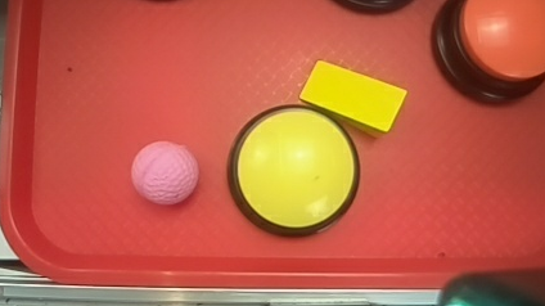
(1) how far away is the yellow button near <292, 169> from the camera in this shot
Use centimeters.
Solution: 25.5 centimeters
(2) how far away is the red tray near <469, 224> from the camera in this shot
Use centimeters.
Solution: 29.4 centimeters
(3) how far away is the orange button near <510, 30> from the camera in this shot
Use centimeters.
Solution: 26.4 centimeters
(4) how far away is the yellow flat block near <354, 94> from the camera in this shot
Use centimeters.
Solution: 28.2 centimeters
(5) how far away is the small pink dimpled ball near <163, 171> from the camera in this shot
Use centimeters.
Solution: 25.6 centimeters
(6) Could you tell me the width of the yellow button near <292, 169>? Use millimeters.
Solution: 72 millimeters
